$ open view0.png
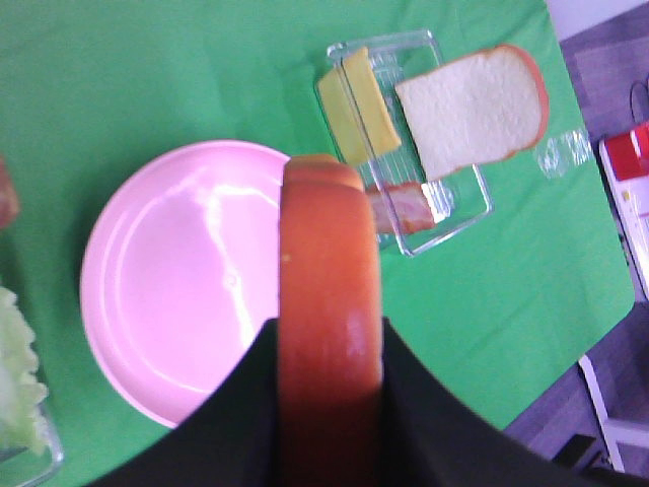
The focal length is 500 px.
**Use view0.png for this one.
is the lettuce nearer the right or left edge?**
Left.

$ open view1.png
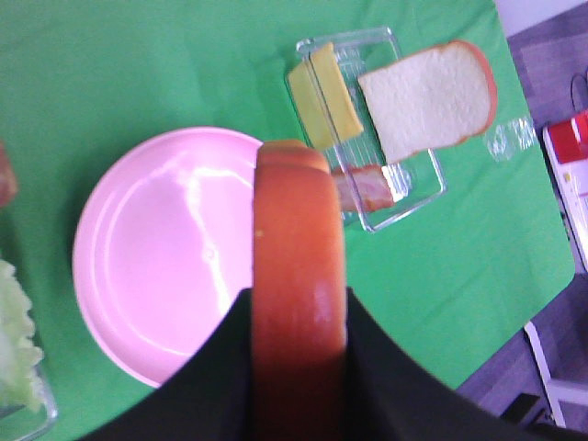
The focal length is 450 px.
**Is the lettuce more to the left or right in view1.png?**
Left.

